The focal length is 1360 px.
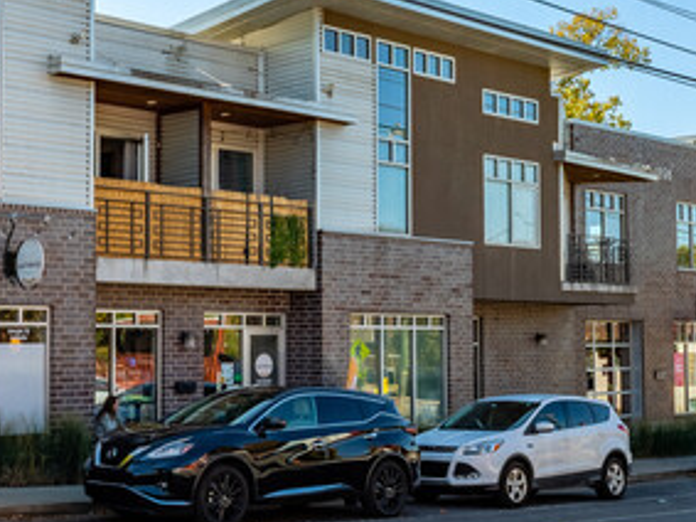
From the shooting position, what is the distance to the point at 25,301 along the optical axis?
1971 centimetres

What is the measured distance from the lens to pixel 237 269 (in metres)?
23.0

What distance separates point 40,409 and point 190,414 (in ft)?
14.0

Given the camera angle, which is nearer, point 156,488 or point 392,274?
point 156,488

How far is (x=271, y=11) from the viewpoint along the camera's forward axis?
24840mm

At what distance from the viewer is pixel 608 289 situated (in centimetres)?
3228

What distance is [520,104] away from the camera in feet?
97.8

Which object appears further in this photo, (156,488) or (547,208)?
(547,208)

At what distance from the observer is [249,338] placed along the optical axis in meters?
24.6

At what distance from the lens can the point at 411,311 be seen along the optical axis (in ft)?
87.4

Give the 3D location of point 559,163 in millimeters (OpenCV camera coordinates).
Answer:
(4661, -2164, 30518)

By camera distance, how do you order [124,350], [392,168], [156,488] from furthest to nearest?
[392,168] > [124,350] > [156,488]

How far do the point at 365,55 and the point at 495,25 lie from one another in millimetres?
2900

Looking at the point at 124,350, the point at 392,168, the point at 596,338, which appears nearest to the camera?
the point at 124,350

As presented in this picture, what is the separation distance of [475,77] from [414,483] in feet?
42.6

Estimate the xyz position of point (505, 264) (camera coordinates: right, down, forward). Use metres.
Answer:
(3.30, 0.06, 29.19)

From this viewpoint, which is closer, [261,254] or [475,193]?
[261,254]

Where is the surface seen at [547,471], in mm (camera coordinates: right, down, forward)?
(2759, 2918, 19573)

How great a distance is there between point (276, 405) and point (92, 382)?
526cm

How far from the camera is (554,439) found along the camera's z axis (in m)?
19.7

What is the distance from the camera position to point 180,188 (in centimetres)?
2263

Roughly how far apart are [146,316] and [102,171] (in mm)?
2954

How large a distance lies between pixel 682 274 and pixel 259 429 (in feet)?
77.4
